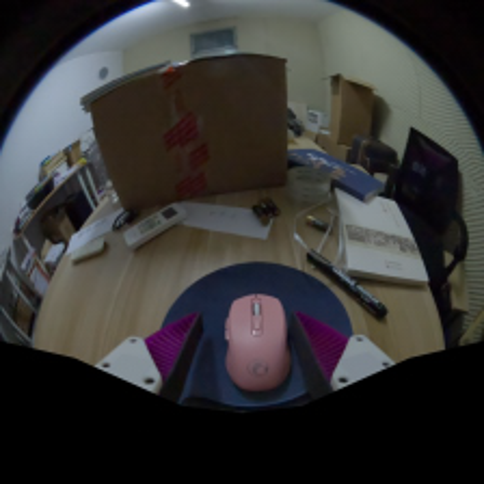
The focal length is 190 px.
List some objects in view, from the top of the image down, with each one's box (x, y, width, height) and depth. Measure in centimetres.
1. cardboard box: [91, 54, 196, 156]; 30.9 cm
2. cardboard box: [315, 130, 35, 32]; 189.1 cm
3. blue book: [287, 149, 98, 52]; 39.2 cm
4. white book: [335, 188, 93, 97]; 26.0 cm
5. white paper sheet: [182, 201, 90, 39]; 34.5 cm
6. white remote control: [123, 203, 63, 48]; 35.0 cm
7. white paper sheet: [67, 207, 56, 48]; 39.2 cm
8. black marker pen: [307, 248, 80, 70]; 20.2 cm
9. dark blue mouse pad: [162, 264, 190, 144]; 15.6 cm
10. pink computer mouse: [225, 294, 67, 97]; 16.4 cm

